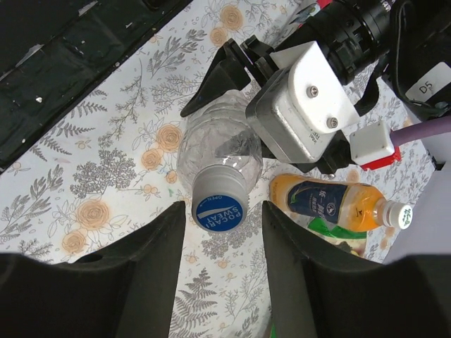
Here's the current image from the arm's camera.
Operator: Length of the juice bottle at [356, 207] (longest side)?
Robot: It comes to about 0.214 m.
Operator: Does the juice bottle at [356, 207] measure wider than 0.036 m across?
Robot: Yes
